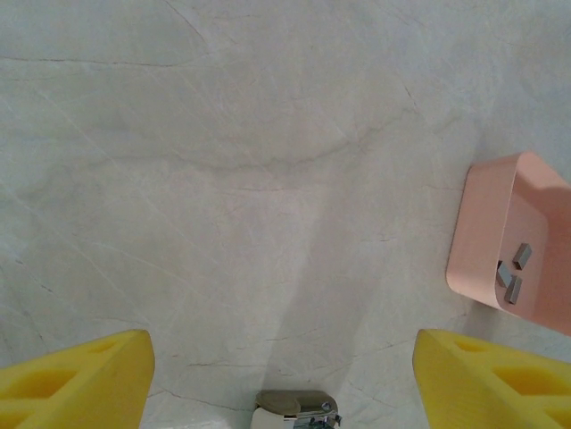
the staples @ [507, 274] lateral side relative to the gripper:
Right.
left or right from the jaws to the pink tray @ [486, 231]:
Right.
the pink tray @ [486, 231] approach depth from the fingertips:
0.171 meters.
forward reach from fingertips to the staples @ [507, 274]:
0.208 meters.
